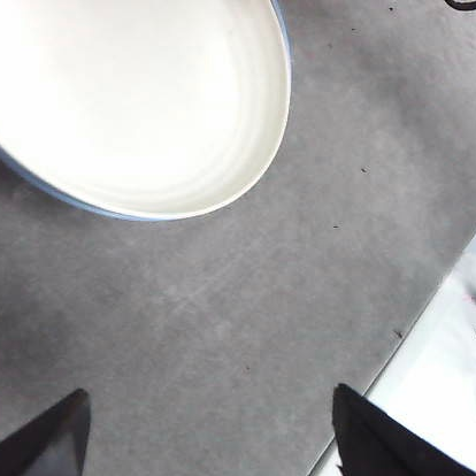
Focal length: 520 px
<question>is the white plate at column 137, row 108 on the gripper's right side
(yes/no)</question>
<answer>no</answer>
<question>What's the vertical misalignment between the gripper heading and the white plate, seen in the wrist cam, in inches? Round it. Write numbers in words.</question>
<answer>up by two inches</answer>
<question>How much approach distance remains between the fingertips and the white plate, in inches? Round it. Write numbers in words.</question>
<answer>ten inches</answer>
